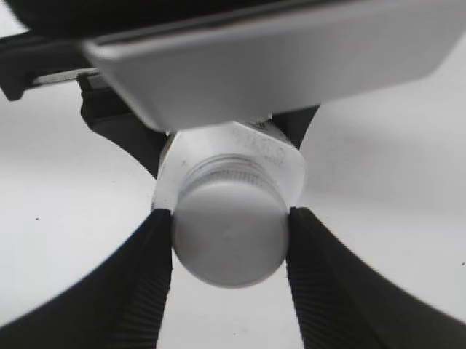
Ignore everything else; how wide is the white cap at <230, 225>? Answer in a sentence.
The physical width of the white cap at <230, 225> comes out to 37 millimetres.
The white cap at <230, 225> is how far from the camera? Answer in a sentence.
Seen from the camera, the white cap at <230, 225> lies at a depth of 116 millimetres.
